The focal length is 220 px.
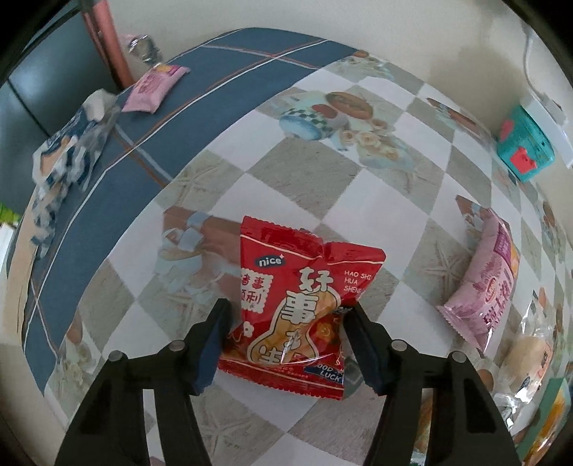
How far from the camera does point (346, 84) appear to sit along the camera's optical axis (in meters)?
0.200

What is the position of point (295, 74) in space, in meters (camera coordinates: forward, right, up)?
(0.205, 0.012, 0.206)

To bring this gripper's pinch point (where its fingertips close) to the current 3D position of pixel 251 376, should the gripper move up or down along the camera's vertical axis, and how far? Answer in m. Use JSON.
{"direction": "down", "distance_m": 0.031}

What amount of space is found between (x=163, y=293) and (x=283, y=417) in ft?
0.361

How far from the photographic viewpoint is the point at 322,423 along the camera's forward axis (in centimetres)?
10.2

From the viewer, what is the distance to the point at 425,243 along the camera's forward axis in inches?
5.45

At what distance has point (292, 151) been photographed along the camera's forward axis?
0.163m

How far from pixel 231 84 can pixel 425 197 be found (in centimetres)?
23.7

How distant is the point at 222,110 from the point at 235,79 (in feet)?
0.232

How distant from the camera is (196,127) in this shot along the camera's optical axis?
6.90 inches

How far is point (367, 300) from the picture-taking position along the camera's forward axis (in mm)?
127

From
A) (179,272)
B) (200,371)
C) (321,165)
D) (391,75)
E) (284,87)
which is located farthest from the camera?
(391,75)

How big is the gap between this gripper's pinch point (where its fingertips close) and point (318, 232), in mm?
50

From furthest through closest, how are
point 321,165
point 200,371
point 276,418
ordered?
point 321,165
point 276,418
point 200,371

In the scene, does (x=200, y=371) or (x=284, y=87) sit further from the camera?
(x=284, y=87)

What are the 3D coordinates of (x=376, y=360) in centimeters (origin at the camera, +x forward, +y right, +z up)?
(6.5, 3.2, -4.0)

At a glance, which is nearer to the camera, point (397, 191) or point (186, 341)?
point (186, 341)

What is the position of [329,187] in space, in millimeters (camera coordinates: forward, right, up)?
(152, 31, 42)

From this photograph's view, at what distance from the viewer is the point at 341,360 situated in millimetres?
99

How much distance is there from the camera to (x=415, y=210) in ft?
0.482

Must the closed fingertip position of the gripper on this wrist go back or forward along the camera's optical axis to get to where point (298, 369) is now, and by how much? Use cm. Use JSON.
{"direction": "back", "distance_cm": 3.3}

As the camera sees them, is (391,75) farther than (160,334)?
Yes

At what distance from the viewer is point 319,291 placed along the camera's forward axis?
9.1 cm

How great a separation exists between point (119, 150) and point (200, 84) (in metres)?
0.127

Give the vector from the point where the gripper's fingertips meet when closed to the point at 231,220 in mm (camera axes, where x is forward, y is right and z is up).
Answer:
(13, -36, 52)

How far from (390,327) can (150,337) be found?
15.6 centimetres

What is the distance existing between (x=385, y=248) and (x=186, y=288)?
13.3cm
